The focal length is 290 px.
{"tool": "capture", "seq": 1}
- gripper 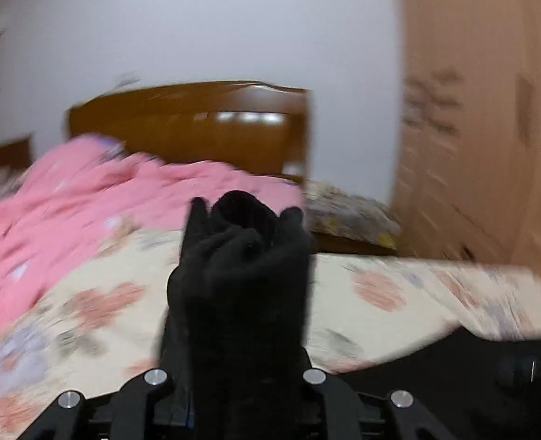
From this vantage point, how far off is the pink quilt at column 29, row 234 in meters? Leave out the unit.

0.63

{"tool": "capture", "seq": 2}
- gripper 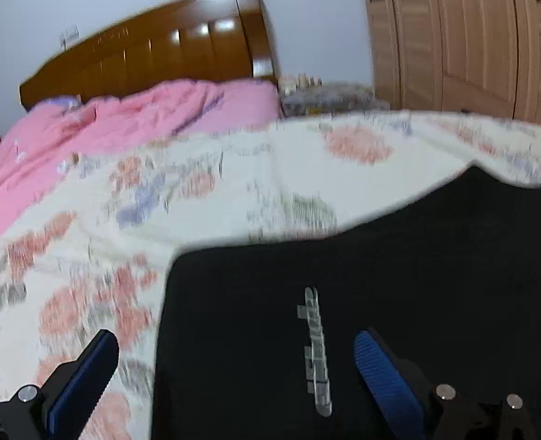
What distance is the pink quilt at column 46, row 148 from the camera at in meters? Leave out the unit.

0.85

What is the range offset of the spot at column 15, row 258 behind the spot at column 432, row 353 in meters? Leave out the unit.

0.15

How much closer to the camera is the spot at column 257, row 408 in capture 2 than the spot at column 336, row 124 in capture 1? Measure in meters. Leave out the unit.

1.60

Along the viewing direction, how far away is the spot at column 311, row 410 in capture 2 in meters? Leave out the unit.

0.10

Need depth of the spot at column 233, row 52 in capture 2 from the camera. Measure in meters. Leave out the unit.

1.34

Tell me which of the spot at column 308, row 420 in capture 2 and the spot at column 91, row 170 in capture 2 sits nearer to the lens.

spot at column 308, row 420 in capture 2

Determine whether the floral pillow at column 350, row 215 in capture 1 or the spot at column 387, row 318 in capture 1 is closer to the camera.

spot at column 387, row 318 in capture 1

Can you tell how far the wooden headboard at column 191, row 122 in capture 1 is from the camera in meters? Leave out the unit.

1.64

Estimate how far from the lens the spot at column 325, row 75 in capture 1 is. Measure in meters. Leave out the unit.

1.60

